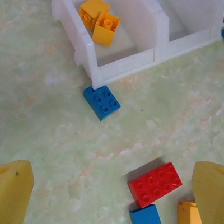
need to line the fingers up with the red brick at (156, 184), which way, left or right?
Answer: right
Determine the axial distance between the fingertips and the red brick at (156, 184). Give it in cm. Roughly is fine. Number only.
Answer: 12
